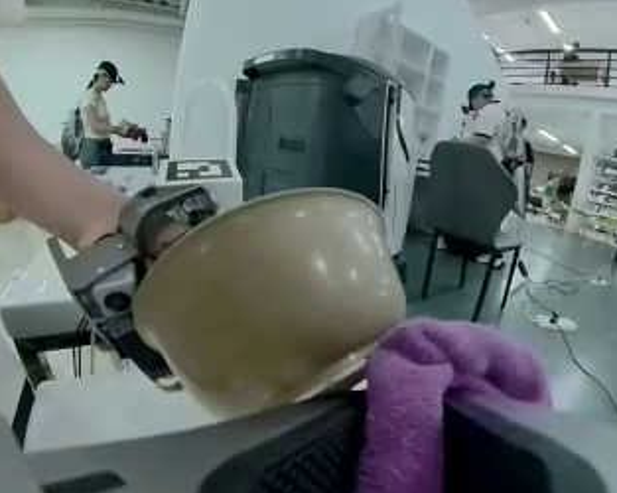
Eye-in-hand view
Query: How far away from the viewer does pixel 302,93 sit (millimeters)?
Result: 928 millimeters
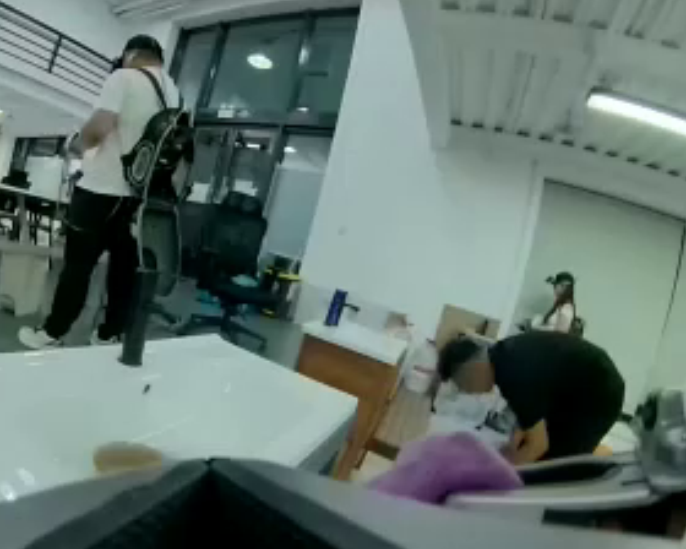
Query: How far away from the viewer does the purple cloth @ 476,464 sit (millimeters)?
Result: 196 millimeters
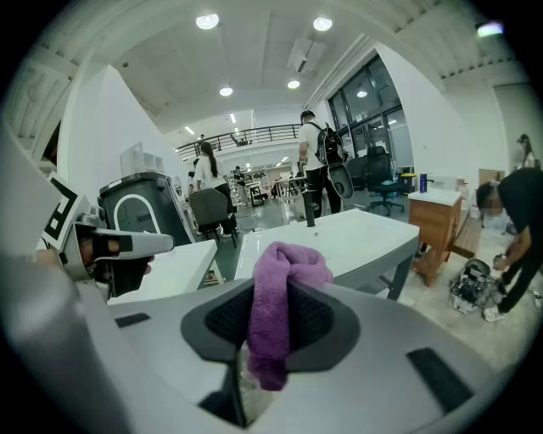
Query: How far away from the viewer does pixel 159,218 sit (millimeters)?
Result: 740 millimeters
